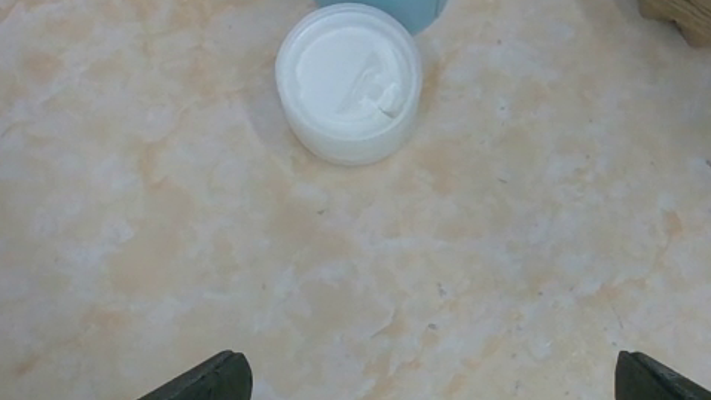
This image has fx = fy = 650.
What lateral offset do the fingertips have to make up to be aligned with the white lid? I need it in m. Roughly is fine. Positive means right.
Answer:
-0.05
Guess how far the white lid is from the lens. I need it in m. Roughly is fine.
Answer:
0.42
